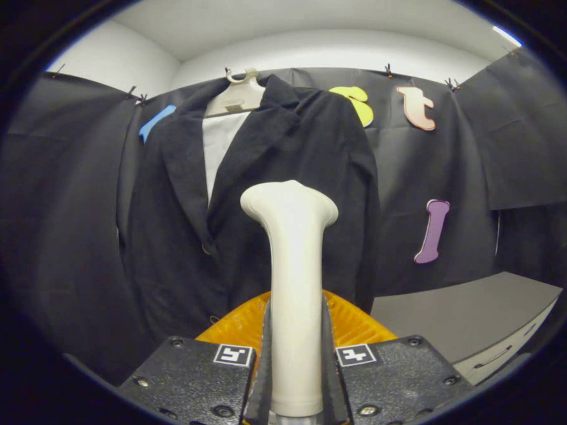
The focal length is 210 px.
The distance from the camera to the black cloth wall at <447, 188> is 0.682 m.
Seen from the camera, the dark suit jacket at <268, 153> lies at a depth of 0.260 m.
From the lens, the white shirt at <219, 144> is about 0.275 m away.
The real-world distance between the dark suit jacket at <268, 153> and the black cloth wall at <447, 188> is approximately 0.847 m.
From the viewpoint of this photo, the garment steamer at <294, 284> is 0.113 m away.
The spot at pixel <316, 140> appears at a camera distance of 0.273 m.
As for the spot at pixel <314, 74> and the spot at pixel <213, 103>, the farther away is the spot at pixel <314, 74>.
From the viewpoint, the spot at pixel <435, 245> is farther than the spot at pixel <287, 137> by approximately 0.437 m.
